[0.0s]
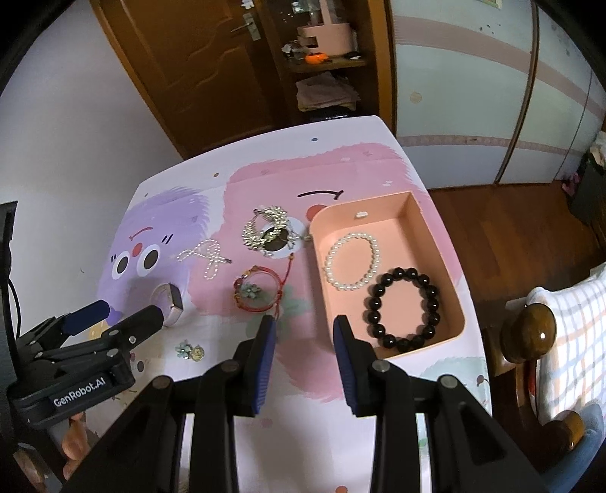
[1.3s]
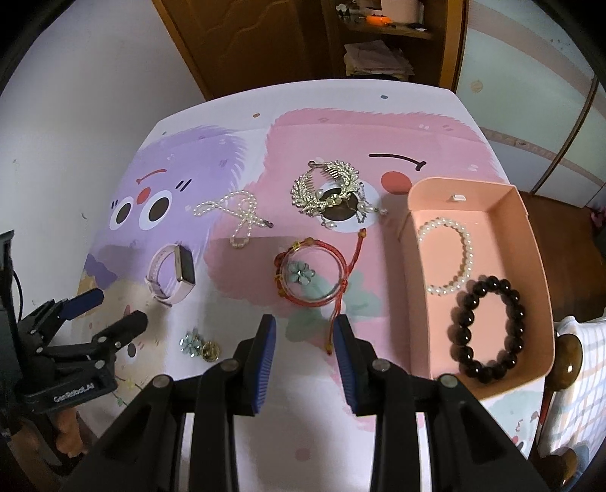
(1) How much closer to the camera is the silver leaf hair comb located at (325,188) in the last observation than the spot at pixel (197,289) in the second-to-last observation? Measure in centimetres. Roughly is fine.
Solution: 7 cm
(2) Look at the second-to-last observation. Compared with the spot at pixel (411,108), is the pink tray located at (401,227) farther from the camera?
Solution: no
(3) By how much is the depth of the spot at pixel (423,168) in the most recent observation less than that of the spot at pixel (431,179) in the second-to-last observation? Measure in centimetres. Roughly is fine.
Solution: 81 cm
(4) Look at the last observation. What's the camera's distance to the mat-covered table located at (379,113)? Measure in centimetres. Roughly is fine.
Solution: ~28 cm
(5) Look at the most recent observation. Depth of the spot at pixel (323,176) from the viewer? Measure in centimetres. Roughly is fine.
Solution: ~25 cm
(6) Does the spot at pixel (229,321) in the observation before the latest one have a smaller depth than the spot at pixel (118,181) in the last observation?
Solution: yes
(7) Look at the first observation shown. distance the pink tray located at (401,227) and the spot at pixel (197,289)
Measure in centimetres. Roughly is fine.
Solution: ~29 cm
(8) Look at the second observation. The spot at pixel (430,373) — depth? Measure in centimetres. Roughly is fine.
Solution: ~12 cm
